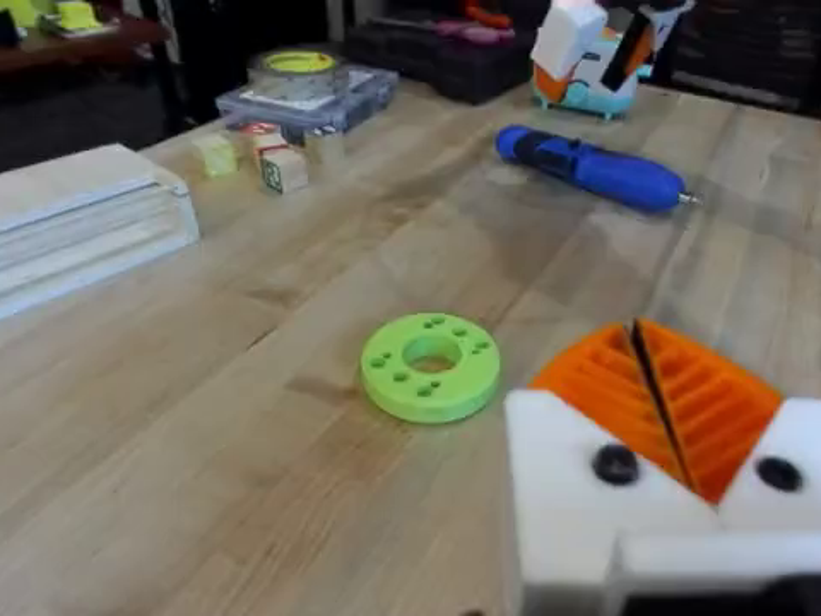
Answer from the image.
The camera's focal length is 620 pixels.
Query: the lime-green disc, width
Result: 8.6 cm wide.
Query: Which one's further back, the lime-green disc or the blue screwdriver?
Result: The more distant is the blue screwdriver.
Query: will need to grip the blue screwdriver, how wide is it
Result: About 4.1 cm, judging by the image.
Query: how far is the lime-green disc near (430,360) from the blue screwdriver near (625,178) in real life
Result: I'd say 29.3 cm.
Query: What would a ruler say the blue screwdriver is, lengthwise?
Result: Looks like 21.0 cm.
